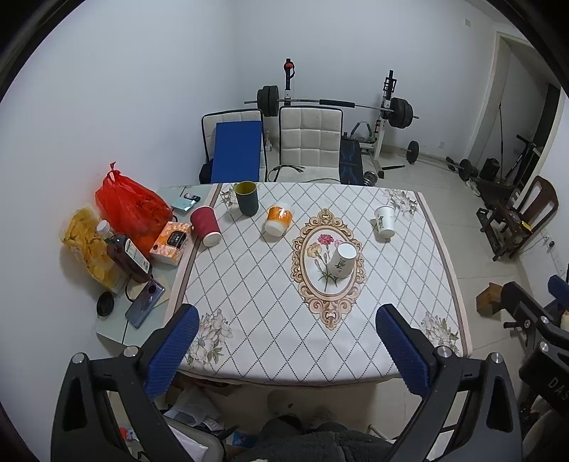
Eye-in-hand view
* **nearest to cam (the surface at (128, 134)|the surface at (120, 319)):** the surface at (120, 319)
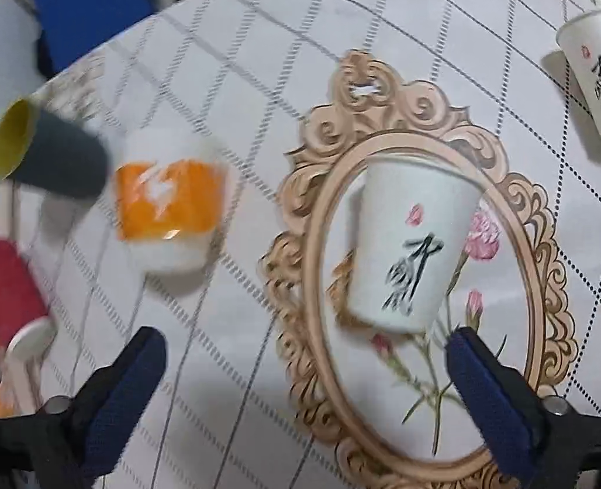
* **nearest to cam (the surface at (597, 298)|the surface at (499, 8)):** the surface at (597, 298)
